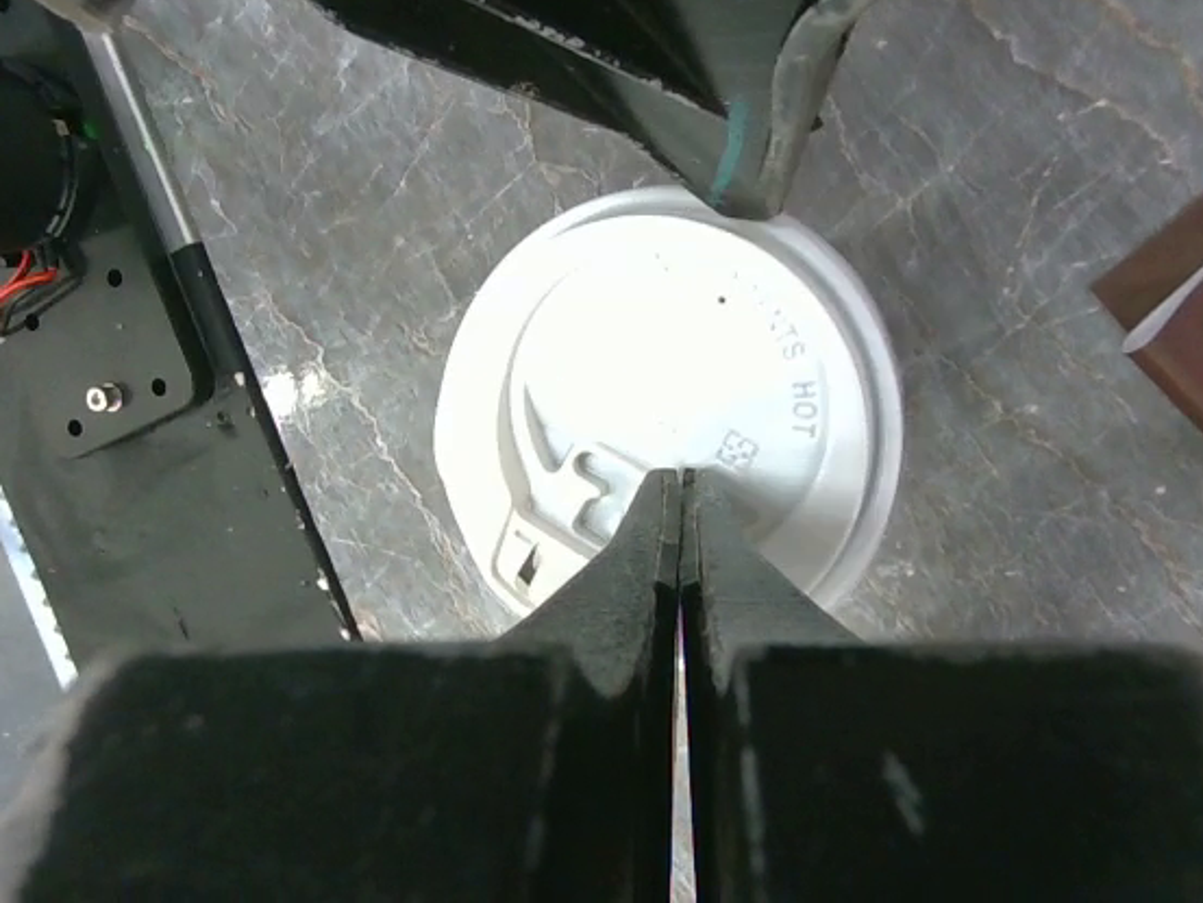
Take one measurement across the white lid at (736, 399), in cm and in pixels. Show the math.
Real size ≈ 8.4 cm
Edges: (438, 401), (901, 398)
Size in pixels = sqrt((901 - 438)^2 + (401 - 398)^2) = 463 px
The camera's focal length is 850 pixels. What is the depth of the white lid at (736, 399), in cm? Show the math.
Depth = focal length * real size / size in pixels = 850 * 8.4 / 463 = 15.4 cm
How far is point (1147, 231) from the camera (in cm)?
22.2
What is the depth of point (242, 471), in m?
0.293
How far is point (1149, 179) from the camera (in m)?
0.220
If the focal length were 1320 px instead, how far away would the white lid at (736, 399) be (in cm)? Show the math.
Depth = focal length * real size / size in pixels = 1320 * 8.4 / 463 = 23.9 cm
